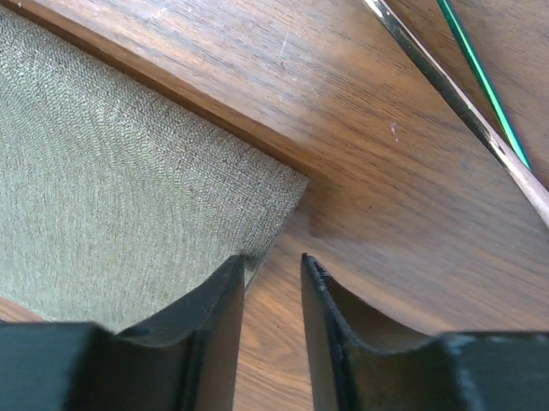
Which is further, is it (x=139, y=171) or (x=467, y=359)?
(x=139, y=171)

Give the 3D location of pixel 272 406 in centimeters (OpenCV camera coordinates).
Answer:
(-0.2, 14.7, 26.2)

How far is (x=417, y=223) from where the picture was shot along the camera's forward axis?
0.143m

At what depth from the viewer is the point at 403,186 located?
137mm

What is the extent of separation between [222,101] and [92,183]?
88 millimetres

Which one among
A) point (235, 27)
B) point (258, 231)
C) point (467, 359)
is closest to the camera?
point (467, 359)

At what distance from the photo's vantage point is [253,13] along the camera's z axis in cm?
12.1

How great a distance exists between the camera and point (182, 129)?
142 mm

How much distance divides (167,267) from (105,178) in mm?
60

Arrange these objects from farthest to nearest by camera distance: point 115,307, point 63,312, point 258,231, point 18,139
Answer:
point 63,312
point 115,307
point 18,139
point 258,231

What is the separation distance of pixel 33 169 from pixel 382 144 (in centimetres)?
17.9

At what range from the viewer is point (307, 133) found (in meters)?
0.138

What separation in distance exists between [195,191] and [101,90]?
5.2 centimetres

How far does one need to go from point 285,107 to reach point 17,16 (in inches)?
4.43

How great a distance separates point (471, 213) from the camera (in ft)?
0.439

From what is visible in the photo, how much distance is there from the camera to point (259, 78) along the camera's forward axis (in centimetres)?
13.2

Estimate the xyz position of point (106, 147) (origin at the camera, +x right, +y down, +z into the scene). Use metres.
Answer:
(-0.072, -0.025, 0.157)

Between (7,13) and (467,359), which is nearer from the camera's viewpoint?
(467,359)

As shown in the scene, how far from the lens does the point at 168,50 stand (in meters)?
0.137

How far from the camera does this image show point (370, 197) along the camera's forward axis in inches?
5.65

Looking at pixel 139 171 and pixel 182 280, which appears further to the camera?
pixel 182 280

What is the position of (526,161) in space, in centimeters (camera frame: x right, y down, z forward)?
(7.6, -1.3, 11.0)

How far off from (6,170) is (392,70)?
20.7 cm
